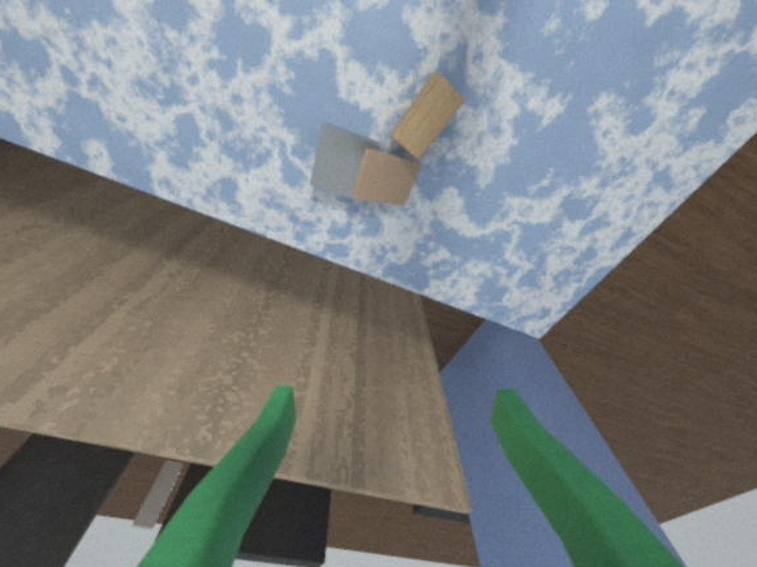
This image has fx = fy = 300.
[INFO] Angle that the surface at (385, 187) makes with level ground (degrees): 27
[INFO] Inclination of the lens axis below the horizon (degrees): 57
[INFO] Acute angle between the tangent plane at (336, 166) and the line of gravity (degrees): 90
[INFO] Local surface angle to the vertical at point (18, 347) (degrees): 0
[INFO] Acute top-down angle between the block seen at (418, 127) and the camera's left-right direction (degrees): 52
